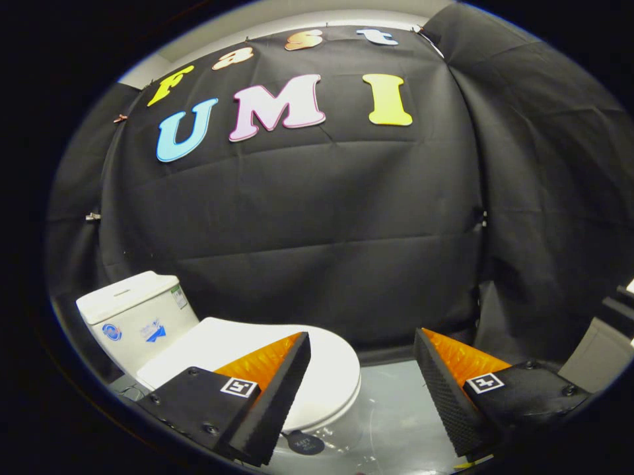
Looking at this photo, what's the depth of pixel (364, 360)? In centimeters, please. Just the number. 72.4
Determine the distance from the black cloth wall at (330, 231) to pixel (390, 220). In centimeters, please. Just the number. 20.6
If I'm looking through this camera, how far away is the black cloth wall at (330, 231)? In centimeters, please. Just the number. 71.1
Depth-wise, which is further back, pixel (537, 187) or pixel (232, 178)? pixel (232, 178)
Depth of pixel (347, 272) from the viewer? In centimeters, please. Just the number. 72.0
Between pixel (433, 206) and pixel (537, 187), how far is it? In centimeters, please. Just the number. 39.4
